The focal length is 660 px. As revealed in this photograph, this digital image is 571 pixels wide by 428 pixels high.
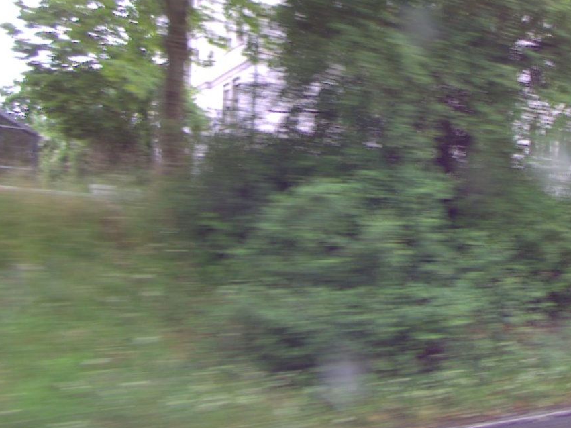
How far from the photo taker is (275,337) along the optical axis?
6101 mm

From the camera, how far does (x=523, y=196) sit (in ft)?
22.9

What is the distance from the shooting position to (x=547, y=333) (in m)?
7.24

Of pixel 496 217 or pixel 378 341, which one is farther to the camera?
pixel 496 217

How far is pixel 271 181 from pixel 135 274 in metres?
2.03

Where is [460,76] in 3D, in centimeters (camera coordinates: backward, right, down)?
(-791, 214, -162)

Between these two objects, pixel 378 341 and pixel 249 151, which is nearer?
pixel 378 341

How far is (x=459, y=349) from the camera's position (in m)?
6.67

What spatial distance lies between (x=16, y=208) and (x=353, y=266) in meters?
4.26

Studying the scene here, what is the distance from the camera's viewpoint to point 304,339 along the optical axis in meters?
5.74

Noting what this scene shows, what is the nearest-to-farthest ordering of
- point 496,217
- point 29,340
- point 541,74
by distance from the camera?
1. point 29,340
2. point 496,217
3. point 541,74

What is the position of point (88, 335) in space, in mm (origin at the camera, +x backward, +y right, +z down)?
(-6613, -1886, 1131)

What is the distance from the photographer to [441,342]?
682 centimetres

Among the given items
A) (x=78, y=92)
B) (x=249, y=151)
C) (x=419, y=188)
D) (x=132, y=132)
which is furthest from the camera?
(x=78, y=92)

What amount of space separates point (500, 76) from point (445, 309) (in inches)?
113

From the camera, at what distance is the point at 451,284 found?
651 centimetres

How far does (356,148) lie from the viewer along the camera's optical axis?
741 centimetres

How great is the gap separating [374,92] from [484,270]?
2.16 metres

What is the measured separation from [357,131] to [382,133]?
33 centimetres

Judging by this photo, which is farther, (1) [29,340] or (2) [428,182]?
(2) [428,182]

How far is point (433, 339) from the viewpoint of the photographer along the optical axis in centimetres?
672

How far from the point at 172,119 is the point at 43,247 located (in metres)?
3.74

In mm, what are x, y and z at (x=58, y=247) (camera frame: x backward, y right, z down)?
(-7861, -2562, 379)
